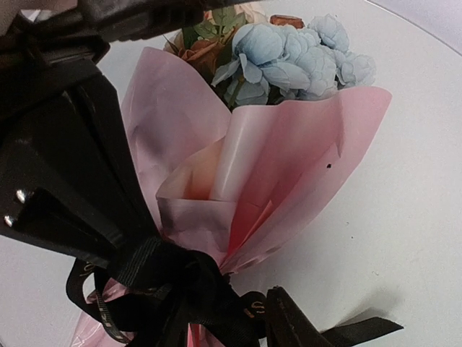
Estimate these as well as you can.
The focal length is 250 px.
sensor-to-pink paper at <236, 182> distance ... 0.133 m
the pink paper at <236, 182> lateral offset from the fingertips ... right 0.004 m
